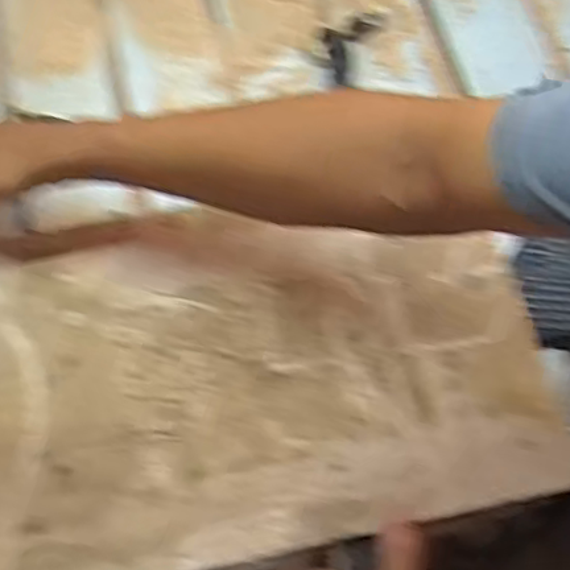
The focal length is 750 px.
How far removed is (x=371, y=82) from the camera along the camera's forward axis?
2.284 ft

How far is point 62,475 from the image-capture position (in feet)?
1.67

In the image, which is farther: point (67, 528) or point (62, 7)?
point (62, 7)

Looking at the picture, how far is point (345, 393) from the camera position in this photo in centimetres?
55.3

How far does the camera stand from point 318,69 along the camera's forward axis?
689mm

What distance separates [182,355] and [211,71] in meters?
0.28

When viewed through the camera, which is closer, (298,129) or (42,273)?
(298,129)

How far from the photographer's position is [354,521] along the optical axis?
524 mm

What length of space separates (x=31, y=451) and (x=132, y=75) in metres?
0.35

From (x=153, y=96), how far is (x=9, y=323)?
25.7 cm

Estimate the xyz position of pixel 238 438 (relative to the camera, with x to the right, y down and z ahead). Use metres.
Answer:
(-0.033, 0.107, 0.537)

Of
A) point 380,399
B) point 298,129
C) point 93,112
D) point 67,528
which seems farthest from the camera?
point 93,112

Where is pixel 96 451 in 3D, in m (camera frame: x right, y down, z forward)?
(-0.130, 0.115, 0.522)

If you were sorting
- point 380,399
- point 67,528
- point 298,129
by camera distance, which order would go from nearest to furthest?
point 298,129 → point 67,528 → point 380,399

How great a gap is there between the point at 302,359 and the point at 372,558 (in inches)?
5.53

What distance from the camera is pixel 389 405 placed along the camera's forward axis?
1.813 feet

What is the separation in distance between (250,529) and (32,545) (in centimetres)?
14.4

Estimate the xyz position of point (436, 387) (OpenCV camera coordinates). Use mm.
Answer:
(109, 73, 562)

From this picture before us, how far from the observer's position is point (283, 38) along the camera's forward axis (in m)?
0.70

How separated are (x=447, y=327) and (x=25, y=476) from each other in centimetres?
31.9

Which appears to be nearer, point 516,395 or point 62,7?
point 516,395

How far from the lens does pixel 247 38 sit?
0.70 m

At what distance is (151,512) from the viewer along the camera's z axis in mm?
515
